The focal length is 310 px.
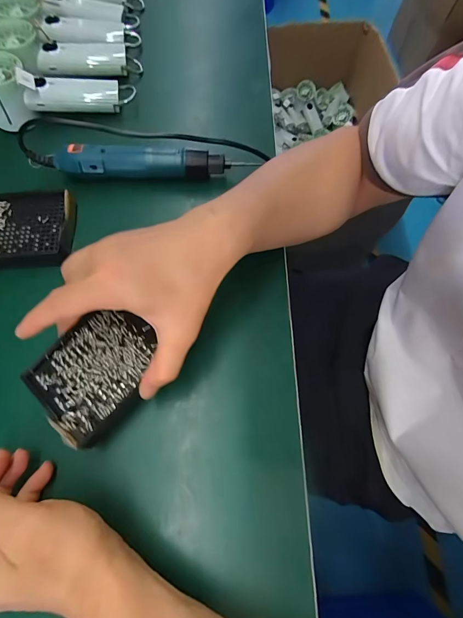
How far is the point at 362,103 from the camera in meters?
1.30

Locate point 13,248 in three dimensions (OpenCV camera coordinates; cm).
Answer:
(-24.6, -6.6, 33.1)

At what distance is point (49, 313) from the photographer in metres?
0.21

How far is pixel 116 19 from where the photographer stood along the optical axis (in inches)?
19.97

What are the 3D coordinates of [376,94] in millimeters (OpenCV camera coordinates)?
(535, -793, 1279)

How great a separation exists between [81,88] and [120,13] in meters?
0.19

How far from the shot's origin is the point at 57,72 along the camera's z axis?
44.2cm

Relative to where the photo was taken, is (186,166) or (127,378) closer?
(127,378)

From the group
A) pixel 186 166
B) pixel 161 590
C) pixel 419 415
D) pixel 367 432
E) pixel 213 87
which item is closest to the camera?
pixel 161 590

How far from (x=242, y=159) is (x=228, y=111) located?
0.473ft

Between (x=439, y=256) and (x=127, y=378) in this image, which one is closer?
(x=127, y=378)

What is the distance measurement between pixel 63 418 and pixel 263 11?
0.66m

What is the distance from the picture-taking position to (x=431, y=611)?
0.74 metres

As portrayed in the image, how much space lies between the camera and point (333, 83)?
123.1 centimetres

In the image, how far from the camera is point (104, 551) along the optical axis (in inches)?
6.96

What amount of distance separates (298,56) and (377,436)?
116.3 cm

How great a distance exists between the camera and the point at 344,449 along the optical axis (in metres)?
0.42

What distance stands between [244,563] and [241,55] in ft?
2.11

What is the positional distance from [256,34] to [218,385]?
546 mm

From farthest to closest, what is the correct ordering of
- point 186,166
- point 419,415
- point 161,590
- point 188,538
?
1. point 186,166
2. point 419,415
3. point 188,538
4. point 161,590

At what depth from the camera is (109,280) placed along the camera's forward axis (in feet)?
0.67

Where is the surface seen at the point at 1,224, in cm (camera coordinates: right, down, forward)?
(-26.6, -9.5, 34.1)

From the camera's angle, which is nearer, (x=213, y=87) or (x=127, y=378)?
(x=127, y=378)
